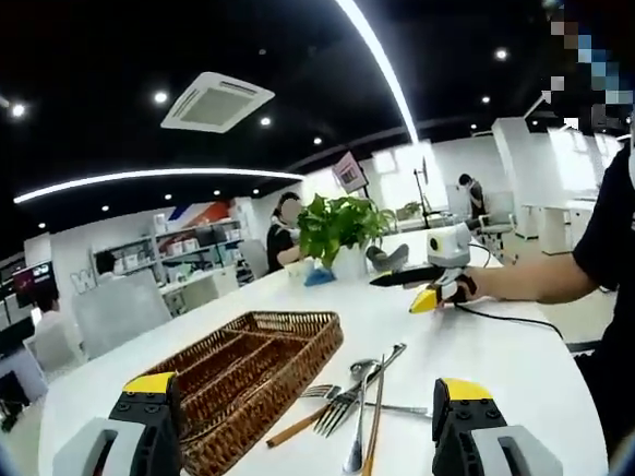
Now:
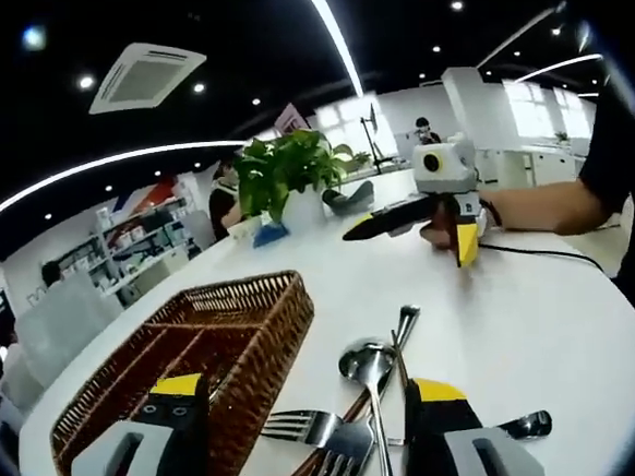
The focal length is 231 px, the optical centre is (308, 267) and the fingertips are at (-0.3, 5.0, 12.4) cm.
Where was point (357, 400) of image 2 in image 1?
[356, 384]
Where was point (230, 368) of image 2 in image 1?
[285, 364]
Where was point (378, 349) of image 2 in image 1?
[373, 362]
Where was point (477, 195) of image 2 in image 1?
[460, 271]
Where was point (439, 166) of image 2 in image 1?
[437, 248]
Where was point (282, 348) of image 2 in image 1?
[320, 355]
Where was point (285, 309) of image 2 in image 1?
[326, 334]
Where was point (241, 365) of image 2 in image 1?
[296, 360]
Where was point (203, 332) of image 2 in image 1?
[273, 339]
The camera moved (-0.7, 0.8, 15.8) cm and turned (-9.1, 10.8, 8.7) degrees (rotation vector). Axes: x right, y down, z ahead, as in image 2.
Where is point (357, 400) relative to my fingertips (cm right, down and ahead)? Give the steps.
In image 1: (356, 384)
Lens distortion: noticeable, but triangulation still works here
Without the rotation = (356, 384) rotated by (9.1, -10.8, -8.7) degrees = (323, 334)
Parallax in y = 334 − 400 = -66 px
Pixels from centre = 334 − 267 = 67 px
Depth = (focal length × move down − pixels from centre × move ahead) / parallax = (231 × 0.8 − 67 × 15.8) / (-66) = (184.8 − 1058.6) / (-66) = -873.8 / (-66) = 13.2 cm
Right of the camera ≈ 3.2 cm
Down from the camera ≈ 8.7 cm
Offset = (right, down, depth) − fingertips = (3.2, 8.7, 13.2) − (-0.3, 5.0, 12.4) = (3.5, 3.7, 0.8) cm
Between the fingers? no
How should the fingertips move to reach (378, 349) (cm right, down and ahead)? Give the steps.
In image 1: (373, 362)
Lens distortion: too large to triangulate
Depth by eye ≈ 17.0 cm
Right of the camera ≈ 5.5 cm
Down from the camera ≈ 6.5 cm
Offset = (right, down, depth) − fingertips = (5.5, 6.5, 17.0) − (-0.3, 5.0, 12.4) = (5.8, 1.5, 4.6) cm
Between the fingers? no
